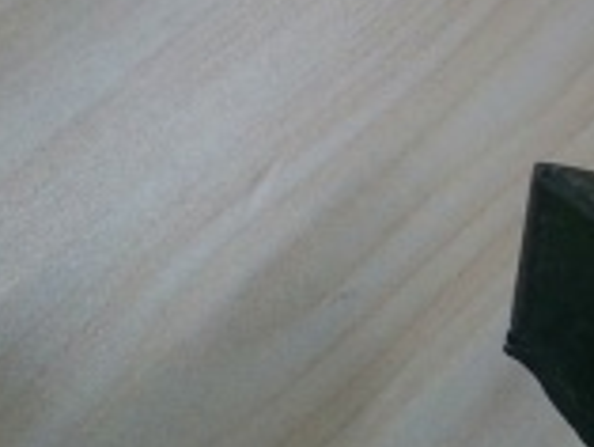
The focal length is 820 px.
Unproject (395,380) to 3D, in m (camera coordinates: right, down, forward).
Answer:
(0.014, 0.023, 0.129)

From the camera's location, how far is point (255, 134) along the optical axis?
0.455 feet

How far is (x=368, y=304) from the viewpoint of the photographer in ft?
0.434

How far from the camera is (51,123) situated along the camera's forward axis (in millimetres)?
132

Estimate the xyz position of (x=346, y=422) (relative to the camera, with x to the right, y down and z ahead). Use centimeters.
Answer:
(0.6, 2.9, 12.6)

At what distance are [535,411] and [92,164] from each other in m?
0.077

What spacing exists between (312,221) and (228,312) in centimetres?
2.0

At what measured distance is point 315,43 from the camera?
0.147 metres

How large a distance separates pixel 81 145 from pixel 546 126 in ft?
0.262

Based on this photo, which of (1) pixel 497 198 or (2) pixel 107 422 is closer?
(2) pixel 107 422

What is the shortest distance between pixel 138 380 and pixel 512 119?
78mm

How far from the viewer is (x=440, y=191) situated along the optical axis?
14.2 cm

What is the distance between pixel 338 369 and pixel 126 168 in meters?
0.045

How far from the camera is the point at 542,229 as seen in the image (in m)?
0.094

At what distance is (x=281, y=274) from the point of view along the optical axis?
0.131m

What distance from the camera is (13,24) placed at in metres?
0.137

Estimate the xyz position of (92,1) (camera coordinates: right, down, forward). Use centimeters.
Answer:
(-3.7, -4.0, 14.1)

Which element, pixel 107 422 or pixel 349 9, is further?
pixel 349 9

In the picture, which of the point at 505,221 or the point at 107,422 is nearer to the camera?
the point at 107,422

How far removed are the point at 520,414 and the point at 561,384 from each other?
1.54 inches

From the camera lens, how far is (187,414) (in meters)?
0.121
